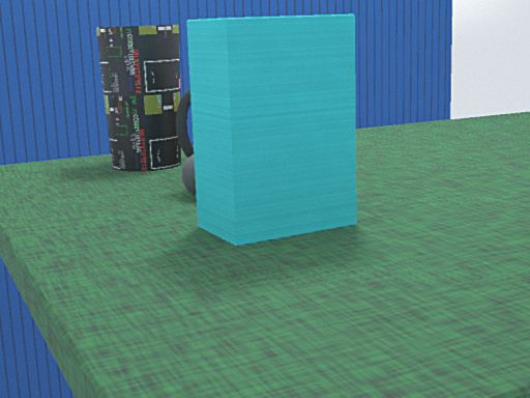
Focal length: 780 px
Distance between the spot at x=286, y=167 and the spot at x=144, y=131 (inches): 12.3
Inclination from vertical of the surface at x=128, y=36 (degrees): 2
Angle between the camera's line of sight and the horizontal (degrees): 13
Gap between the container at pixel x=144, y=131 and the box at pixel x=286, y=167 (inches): 9.5
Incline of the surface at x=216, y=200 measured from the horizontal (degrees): 90
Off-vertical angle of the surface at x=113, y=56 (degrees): 2
